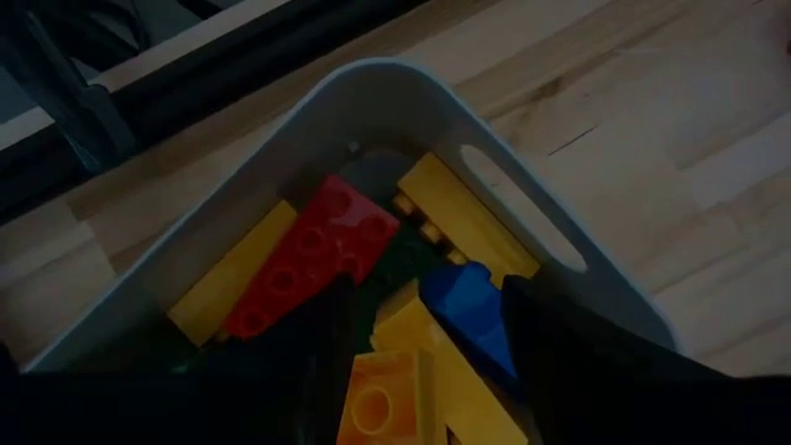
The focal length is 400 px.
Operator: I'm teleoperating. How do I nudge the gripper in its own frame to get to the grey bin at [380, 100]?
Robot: Left: 1.6 cm, up: 4.9 cm and forward: 4.3 cm.
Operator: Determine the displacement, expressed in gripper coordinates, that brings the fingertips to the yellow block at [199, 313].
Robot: Left: 8.5 cm, down: 2.7 cm and forward: 3.3 cm.
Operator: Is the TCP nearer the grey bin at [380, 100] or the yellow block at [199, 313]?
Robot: The grey bin.
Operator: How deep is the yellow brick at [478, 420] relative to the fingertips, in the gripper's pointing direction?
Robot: 0.5 cm.
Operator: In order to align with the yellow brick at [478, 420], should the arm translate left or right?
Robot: Right.
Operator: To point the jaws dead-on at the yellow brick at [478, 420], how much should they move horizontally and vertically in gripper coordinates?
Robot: Right: 1.7 cm and down: 5.0 cm.
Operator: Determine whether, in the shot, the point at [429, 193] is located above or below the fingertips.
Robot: Above.
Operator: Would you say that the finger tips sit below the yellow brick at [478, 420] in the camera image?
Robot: No.
